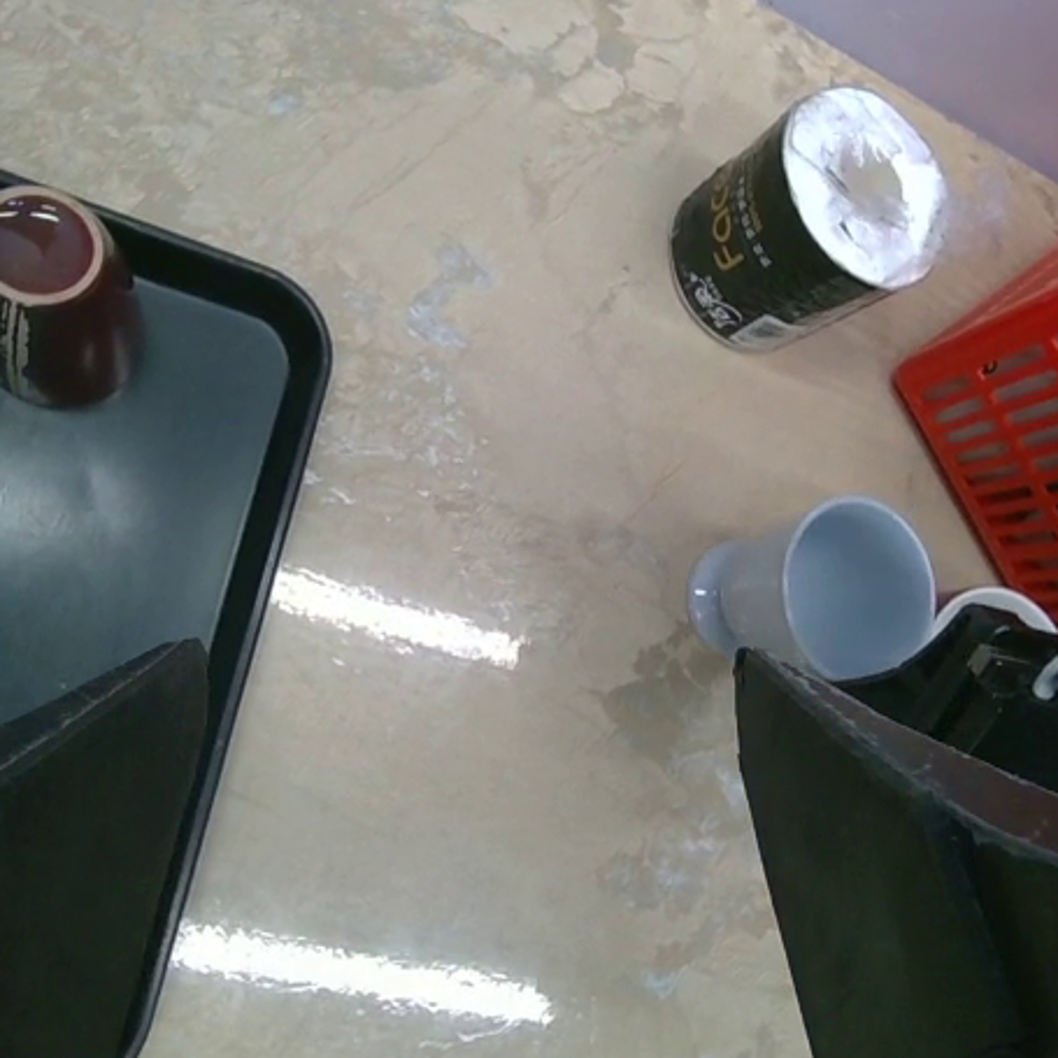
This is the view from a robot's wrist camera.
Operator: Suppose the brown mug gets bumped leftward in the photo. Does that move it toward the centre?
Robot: no
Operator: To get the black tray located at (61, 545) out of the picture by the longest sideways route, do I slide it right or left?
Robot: right
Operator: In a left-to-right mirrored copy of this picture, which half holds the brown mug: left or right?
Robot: right
